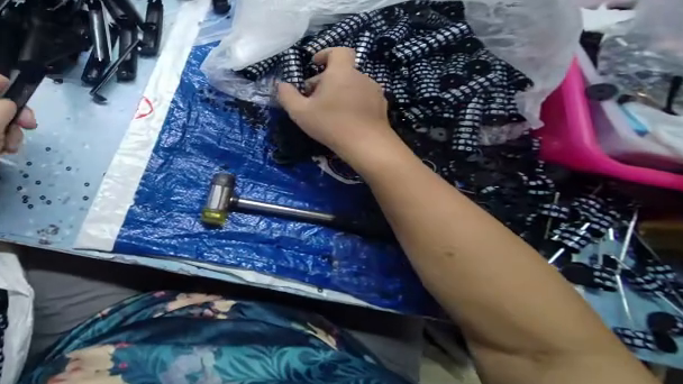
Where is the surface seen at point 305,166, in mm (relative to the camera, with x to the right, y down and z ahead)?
(-35, -34, 389)

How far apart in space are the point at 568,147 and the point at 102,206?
47.3cm

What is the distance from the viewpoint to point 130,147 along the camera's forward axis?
1.007ft

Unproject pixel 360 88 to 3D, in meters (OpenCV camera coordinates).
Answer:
(0.017, -0.107, 0.288)

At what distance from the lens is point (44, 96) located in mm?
283

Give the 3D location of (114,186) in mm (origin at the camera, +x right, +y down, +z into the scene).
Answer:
(-209, 2, 299)

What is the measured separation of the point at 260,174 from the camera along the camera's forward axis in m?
0.37

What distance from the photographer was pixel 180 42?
34.4cm

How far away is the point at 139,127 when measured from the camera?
0.31m

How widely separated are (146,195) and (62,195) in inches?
3.37

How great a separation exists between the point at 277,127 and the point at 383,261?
201mm

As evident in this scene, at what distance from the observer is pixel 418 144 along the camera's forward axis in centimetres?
45.2

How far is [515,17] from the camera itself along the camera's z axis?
247 millimetres

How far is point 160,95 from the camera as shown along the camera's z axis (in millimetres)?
322

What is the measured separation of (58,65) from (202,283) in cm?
37.0

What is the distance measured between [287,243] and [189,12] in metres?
0.38

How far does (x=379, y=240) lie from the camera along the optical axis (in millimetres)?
411
